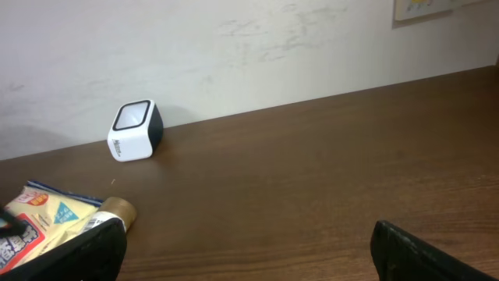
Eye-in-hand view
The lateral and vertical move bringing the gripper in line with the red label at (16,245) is 252 millimeters to the left and 147 millimeters down.
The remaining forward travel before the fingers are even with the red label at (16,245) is 127 millimeters.
